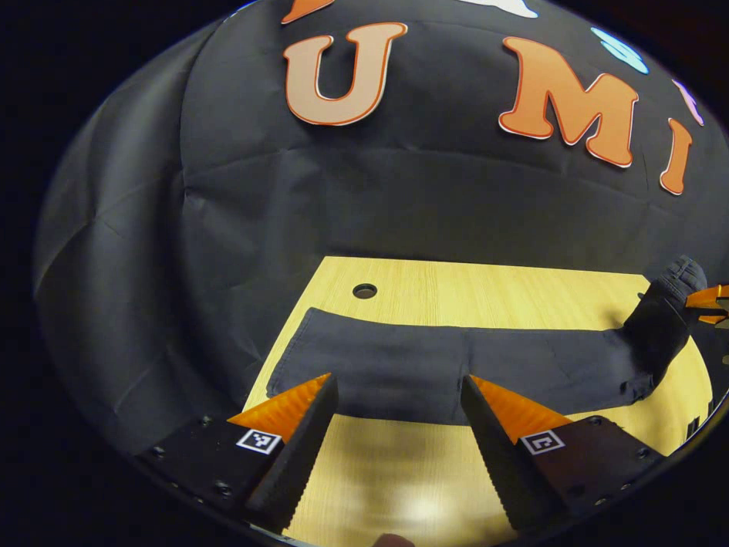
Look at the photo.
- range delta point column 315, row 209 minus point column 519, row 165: 20.6 cm
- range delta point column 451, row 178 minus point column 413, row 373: 10.3 cm
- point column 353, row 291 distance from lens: 56.7 cm
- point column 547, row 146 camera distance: 33.5 cm
